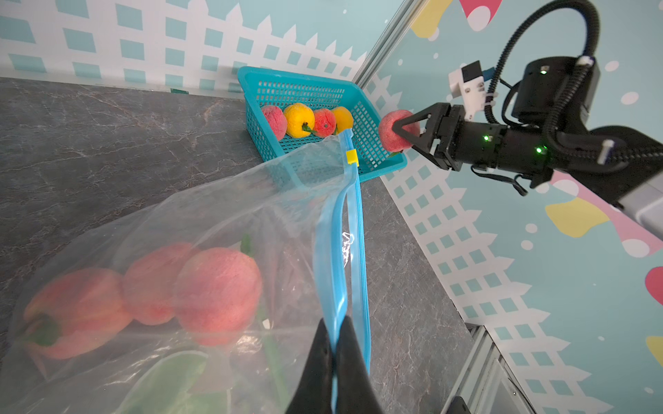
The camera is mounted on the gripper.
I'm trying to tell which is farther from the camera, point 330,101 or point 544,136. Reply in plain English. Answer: Given point 330,101 and point 544,136, the farther one from the lens is point 330,101.
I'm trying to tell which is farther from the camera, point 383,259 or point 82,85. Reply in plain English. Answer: Given point 383,259 and point 82,85, the farther one from the lens is point 383,259.
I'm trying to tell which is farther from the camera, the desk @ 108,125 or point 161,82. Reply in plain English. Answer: Given the desk @ 108,125 and point 161,82, the farther one from the lens is point 161,82.
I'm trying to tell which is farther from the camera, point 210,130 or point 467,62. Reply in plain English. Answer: Given point 210,130 and point 467,62, the farther one from the lens is point 467,62.
